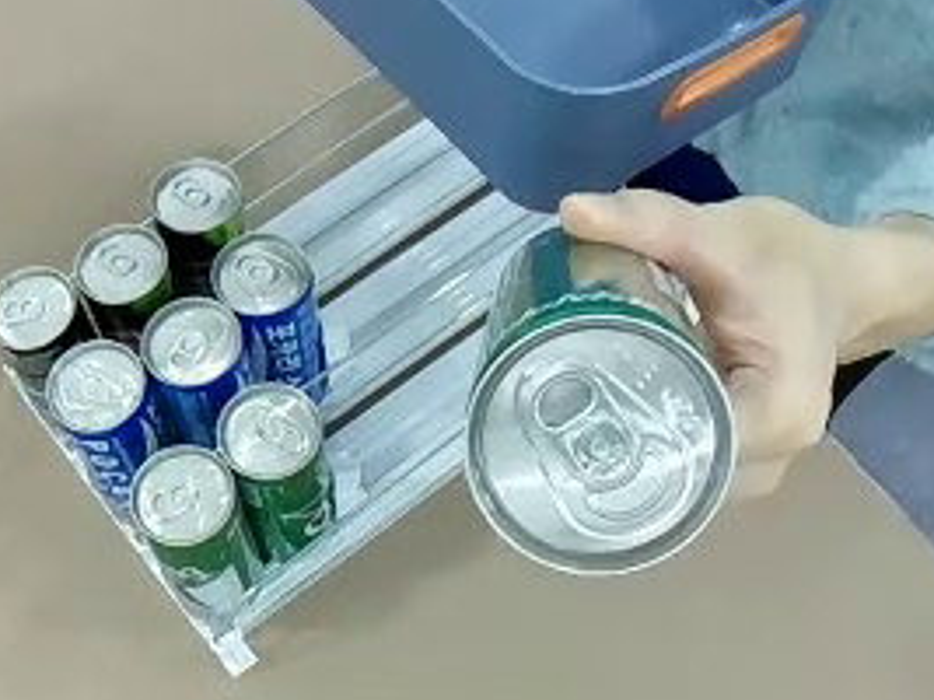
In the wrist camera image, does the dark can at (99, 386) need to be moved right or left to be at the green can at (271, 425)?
right

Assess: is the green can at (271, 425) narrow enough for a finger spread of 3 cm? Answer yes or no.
no

